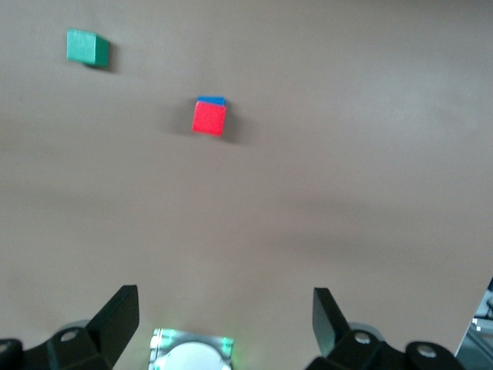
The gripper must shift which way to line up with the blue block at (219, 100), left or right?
left
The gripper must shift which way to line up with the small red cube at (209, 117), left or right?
left
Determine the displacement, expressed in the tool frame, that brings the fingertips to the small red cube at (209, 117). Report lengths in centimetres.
left by 5.2 centimeters, up by 13.6 centimeters and forward by 36.5 centimeters
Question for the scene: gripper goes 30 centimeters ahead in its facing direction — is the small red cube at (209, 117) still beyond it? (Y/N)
Y
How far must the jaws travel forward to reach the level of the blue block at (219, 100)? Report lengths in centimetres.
approximately 39.9 centimeters
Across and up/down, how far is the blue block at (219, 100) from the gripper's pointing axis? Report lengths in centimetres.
left by 3.7 centimeters and up by 17.0 centimeters
